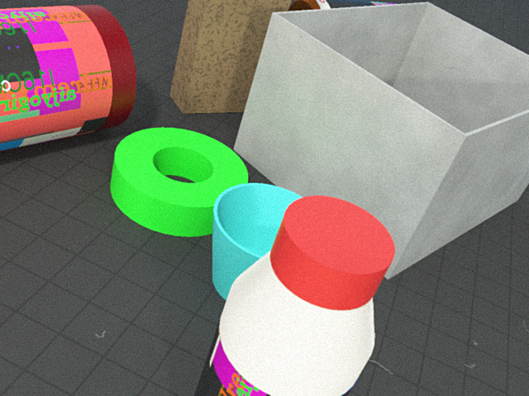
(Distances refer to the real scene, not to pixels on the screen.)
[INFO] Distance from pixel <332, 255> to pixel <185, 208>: 5.9 in
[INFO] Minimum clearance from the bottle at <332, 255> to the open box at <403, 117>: 4.3 in
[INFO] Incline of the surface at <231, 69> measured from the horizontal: 90°
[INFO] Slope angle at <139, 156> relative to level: 0°
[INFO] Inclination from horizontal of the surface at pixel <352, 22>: 90°
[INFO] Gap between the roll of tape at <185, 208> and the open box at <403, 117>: 1.0 in
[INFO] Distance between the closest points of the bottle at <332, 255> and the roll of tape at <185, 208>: 3.6 in
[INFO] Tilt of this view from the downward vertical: 55°
